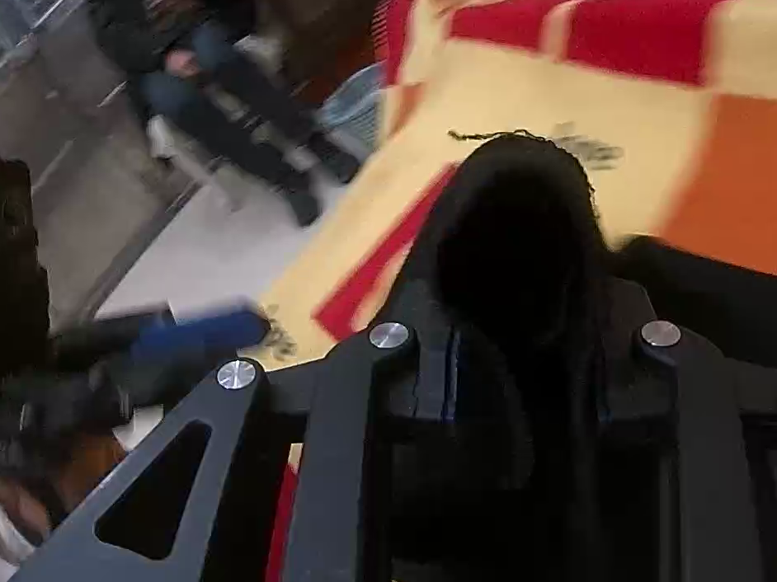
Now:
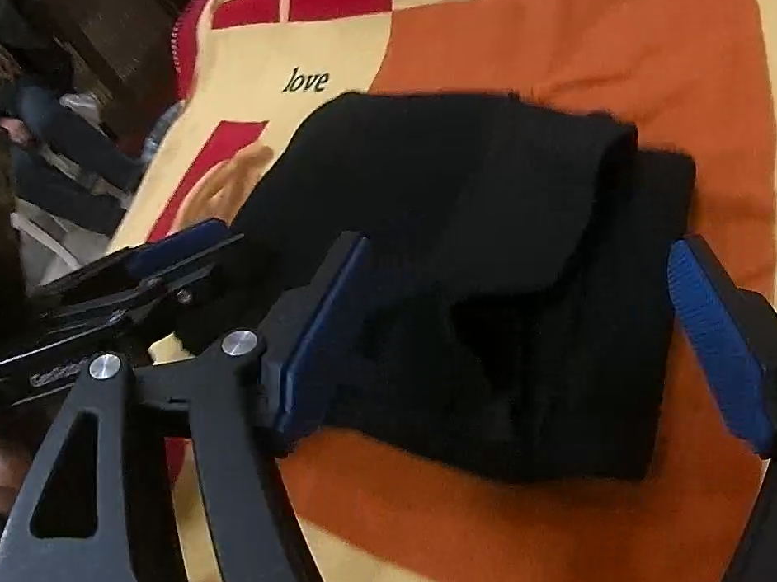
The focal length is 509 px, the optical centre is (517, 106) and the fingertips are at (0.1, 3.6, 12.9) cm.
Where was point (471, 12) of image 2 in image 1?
out of view
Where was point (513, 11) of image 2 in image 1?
out of view
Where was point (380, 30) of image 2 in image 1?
[691, 111]
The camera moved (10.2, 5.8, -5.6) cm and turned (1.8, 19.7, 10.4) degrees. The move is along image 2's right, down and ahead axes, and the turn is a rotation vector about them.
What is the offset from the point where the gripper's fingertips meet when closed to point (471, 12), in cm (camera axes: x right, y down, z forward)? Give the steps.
Match in image 1: out of view, so can't triangulate
Depth ≈ 32.1 cm
Right of the camera = (x − centre x) × depth / focal length = (471 − 517) × 32.1 / 509 = -2.9 cm
Down from the camera = (y − centre y) × depth / focal length = (12 − 106) × 32.1 / 509 = -5.9 cm
From the fingertips = (right, down, depth) − fingertips = (-2.9, -5.9, 32.1) − (0.1, 3.6, 12.9) = (-3.0, -9.5, 19.2) cm
Would the fingertips close on that exact spot? no
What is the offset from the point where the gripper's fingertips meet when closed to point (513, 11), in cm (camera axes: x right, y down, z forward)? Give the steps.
Match in image 1: out of view, so can't triangulate
Depth ≈ 30.6 cm
Right of the camera = (x − centre x) × depth / focal length = (513 − 517) × 30.6 / 509 = -0.2 cm
Down from the camera = (y − centre y) × depth / focal length = (11 − 106) × 30.6 / 509 = -5.7 cm
From the fingertips = (right, down, depth) − fingertips = (-0.2, -5.7, 30.6) − (0.1, 3.6, 12.9) = (-0.3, -9.3, 17.7) cm
Would the fingertips close on that exact spot? no
